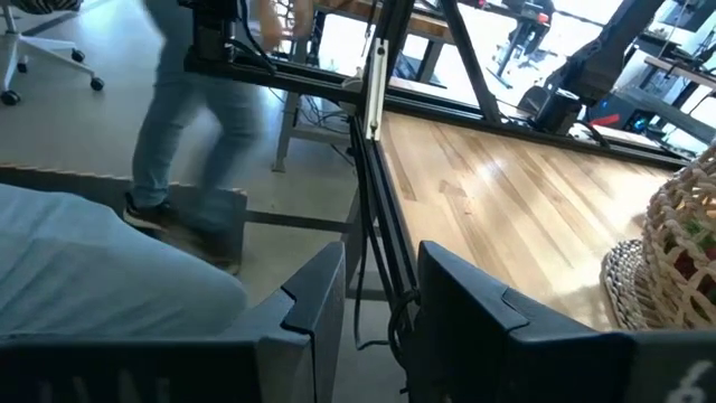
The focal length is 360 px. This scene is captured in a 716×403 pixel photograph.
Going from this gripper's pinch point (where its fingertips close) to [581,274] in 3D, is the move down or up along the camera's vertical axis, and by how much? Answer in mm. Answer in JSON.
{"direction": "down", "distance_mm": 59}

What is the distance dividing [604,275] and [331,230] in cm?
125.3

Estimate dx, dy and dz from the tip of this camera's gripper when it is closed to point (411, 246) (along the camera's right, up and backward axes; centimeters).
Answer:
(4.1, -2.4, -23.4)

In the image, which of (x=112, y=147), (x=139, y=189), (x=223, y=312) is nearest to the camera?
(x=223, y=312)

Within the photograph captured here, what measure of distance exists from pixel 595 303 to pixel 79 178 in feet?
5.546

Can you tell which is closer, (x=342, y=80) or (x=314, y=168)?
(x=342, y=80)

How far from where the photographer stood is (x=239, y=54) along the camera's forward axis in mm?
542

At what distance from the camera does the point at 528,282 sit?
13.68 inches

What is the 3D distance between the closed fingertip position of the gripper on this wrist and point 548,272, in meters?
0.324

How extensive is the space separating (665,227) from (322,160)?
1.767 meters

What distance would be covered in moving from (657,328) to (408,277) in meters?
0.229

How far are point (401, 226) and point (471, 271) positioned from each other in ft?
0.913

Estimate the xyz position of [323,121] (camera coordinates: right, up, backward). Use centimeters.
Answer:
(-16.2, 40.6, -185.0)

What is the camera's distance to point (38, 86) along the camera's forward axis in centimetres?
184.1

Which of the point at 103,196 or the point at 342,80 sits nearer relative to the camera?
the point at 342,80

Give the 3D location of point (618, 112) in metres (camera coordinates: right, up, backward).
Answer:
(2.319, 0.788, -3.192)

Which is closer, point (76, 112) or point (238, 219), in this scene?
point (238, 219)

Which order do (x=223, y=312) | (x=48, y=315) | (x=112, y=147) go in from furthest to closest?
(x=112, y=147)
(x=223, y=312)
(x=48, y=315)

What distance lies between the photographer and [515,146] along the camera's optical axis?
0.622 meters

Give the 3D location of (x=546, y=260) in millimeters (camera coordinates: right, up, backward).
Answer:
(202, -62, -384)

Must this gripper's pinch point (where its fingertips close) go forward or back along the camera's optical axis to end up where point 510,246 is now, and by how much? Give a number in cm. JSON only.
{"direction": "forward", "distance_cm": 27.8}

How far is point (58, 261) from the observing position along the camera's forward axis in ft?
1.343

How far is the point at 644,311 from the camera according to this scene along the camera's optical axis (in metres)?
0.348

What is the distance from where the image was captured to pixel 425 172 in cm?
46.5

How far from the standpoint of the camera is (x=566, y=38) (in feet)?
12.271

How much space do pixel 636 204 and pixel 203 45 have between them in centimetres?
69.0

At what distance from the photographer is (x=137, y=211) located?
4.401ft
